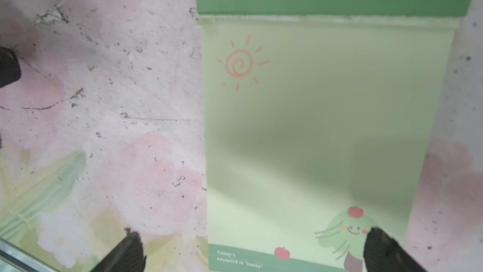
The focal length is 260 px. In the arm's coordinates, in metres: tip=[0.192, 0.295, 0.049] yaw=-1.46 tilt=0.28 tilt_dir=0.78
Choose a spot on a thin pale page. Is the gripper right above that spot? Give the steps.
Thin pale page: pixel (322, 90)
Where the gripper would land: (263, 200)
Offset right in the picture ≈ 0.024 m
Offset up in the picture ≈ 0.051 m
Picture right, in the arm's axes = (cos(yaw), sin(yaw)) = (cos(-1.46), sin(-1.46)) = (0.111, -0.994)
Picture up, in the arm's axes = (-sin(yaw), cos(yaw)) = (0.994, 0.111)
Move = offset right * picture right + offset up * picture up = 0.024 * (0.111, -0.994) + 0.051 * (0.994, 0.111) = (0.053, -0.018) m
New position = tip + move = (0.192, 0.295) + (0.053, -0.018) = (0.245, 0.277) m
Distance to move = sqrt(0.053^2 + (-0.018)^2) = 0.056 m
Lined up (within 0.02 m)? 0.056 >= 0.02, so no
